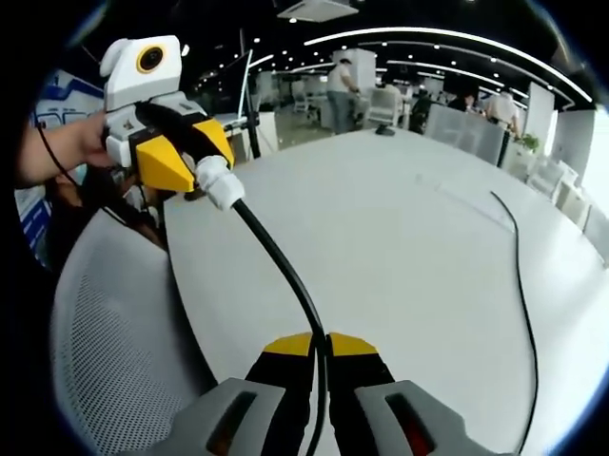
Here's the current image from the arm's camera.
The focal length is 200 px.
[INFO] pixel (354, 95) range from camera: 284.2 cm
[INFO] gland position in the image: (221, 183)
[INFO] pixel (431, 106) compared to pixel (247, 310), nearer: Pixel (247, 310)
